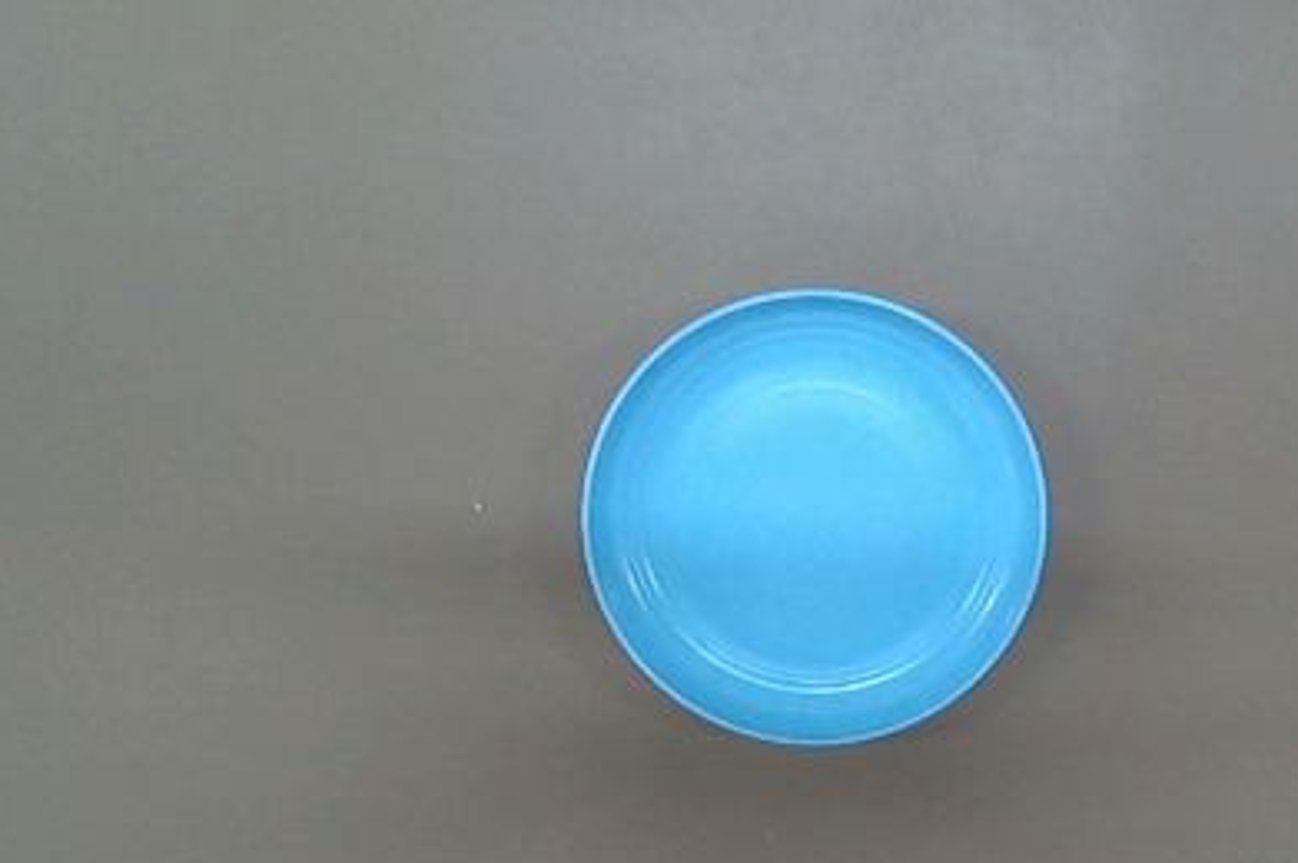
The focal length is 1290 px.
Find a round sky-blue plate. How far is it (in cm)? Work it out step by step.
Pixel: (818, 499)
Edges: (585, 516), (1047, 516)
Size in the image = 1047 - 585 = 462 px
Physical size ≈ 19.8 cm
Distance = focal length × physical size / size in the image = 1290 × 19.8 / 462 = 55.3 cm
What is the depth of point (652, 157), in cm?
54.5
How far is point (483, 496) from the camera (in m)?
0.572
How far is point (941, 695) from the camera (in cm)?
56.5
